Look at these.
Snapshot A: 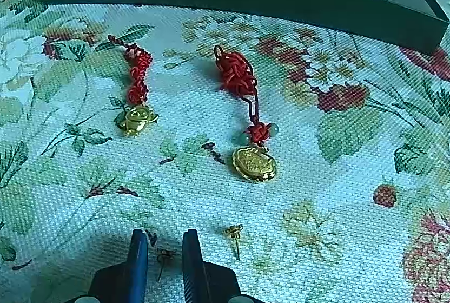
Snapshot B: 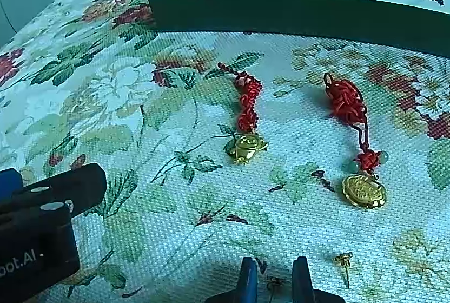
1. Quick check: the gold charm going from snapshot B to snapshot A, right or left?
Left.
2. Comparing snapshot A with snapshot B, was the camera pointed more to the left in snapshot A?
No.
